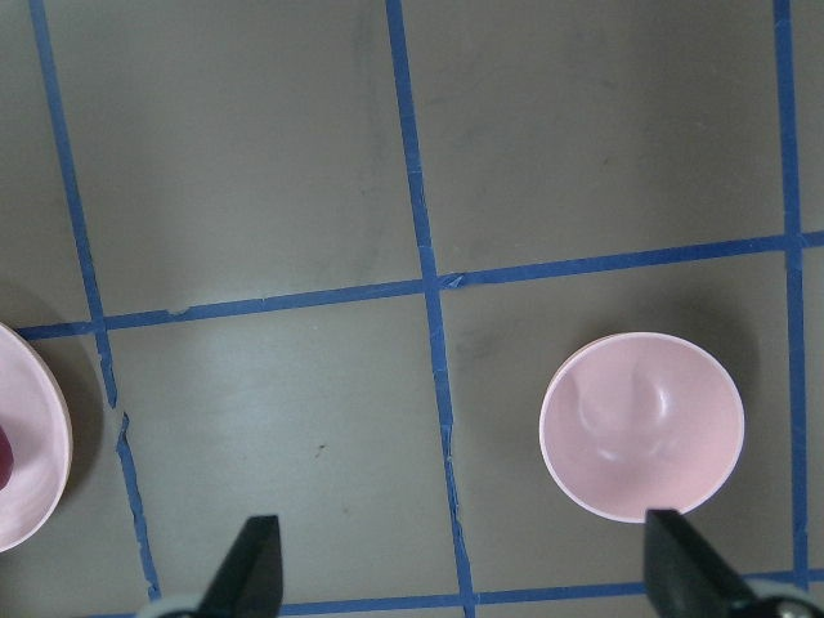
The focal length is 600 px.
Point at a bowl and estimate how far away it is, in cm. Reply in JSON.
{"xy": [641, 412], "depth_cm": 40.4}
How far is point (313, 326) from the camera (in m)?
0.42
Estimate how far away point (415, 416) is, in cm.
42.3
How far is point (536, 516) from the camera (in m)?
0.43
